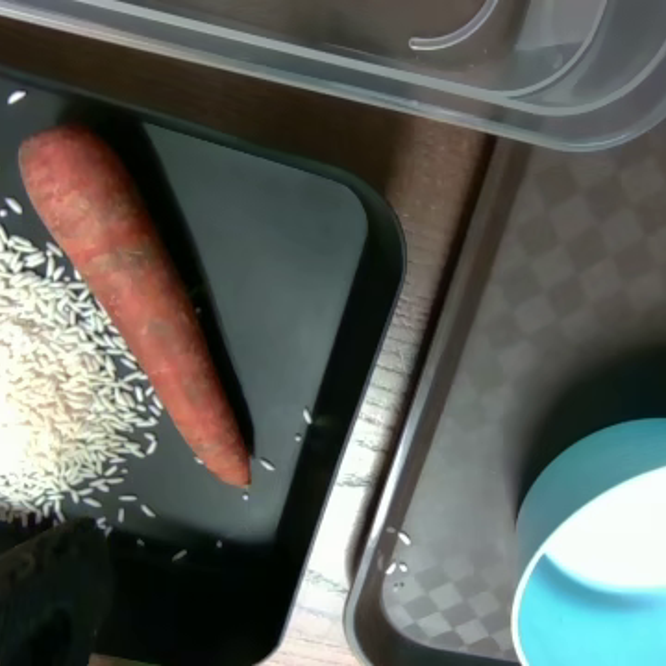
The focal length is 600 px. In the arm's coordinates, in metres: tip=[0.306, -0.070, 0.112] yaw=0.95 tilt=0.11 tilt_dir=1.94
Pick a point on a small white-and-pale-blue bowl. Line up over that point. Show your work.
Small white-and-pale-blue bowl: at (657, 470)
Going straight down, the gripper lands at: (367, 318)
Gap right in the picture ≈ 0.086 m
Gap up in the picture ≈ -0.037 m
Picture right, in the arm's axes = (cos(yaw), sin(yaw)) = (cos(0.95), sin(0.95)) = (0.582, 0.813)
Picture up, in the arm's axes = (-sin(yaw), cos(yaw)) = (-0.813, 0.582)
Move = gap right · picture right + gap up · picture up = 0.086 · (0.582, 0.813) + (-0.037) · (-0.813, 0.582) = (0.080, 0.048) m
New position = tip + move = (0.306, -0.070) + (0.080, 0.048) = (0.386, -0.022) m
Distance to move = √(0.080² + 0.048²) = 0.093 m
Lined up before the move (within 0.02 m)? 0.093 ≥ 0.02, so no
